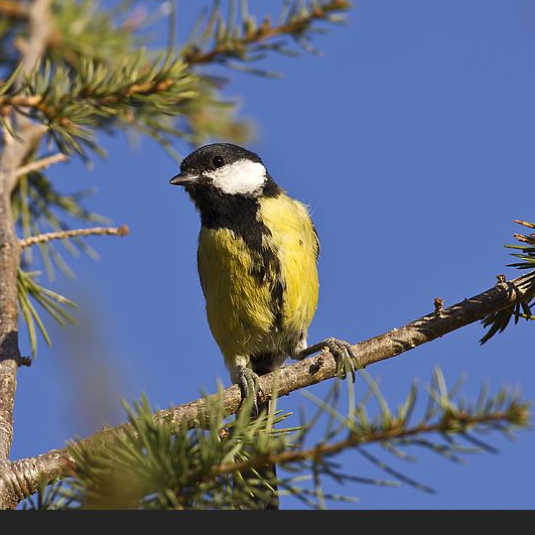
The bird is at a depth of 461 millimeters.
The surface at [255, 333] sits 470 millimeters from the camera.
The distance between the lens and the surface at [79, 9] is 449 millimeters.
The straight-line distance between the bird near [255, 265] and the surface at [6, 32] is 124 millimeters.
As far as I can tell, the surface at [6, 32] is 478 millimeters from the camera.
